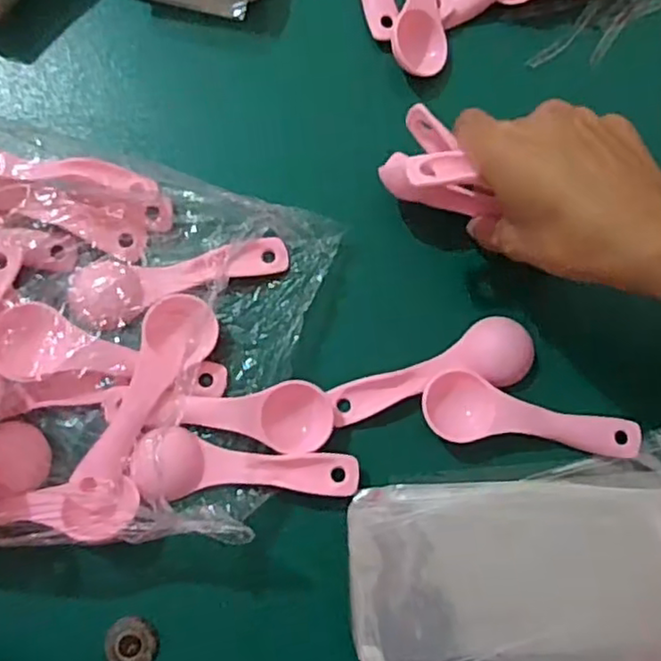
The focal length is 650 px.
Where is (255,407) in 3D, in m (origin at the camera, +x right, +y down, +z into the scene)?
(-0.037, 0.038, 0.327)

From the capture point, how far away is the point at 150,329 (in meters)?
0.33

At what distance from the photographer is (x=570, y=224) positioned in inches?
10.37

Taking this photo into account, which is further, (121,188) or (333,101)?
(333,101)

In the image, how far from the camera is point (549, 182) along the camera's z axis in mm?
265

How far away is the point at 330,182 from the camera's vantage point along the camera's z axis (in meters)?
0.36

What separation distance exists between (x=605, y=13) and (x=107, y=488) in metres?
0.39

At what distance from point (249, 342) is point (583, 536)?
0.20m

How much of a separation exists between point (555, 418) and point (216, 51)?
0.910 feet

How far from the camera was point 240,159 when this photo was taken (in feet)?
1.19

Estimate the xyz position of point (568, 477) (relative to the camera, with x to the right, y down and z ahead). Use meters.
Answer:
(0.122, 0.075, 0.330)

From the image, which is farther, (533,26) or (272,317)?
(533,26)

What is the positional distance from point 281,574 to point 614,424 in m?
0.19

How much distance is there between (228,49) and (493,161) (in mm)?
184

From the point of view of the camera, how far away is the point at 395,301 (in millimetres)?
351

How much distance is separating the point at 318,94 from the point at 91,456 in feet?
0.76

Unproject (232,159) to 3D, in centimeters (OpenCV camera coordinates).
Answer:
(-5.4, -9.4, 36.1)

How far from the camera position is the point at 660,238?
0.25 meters

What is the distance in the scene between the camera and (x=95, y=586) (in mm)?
323

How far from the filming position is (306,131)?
372mm
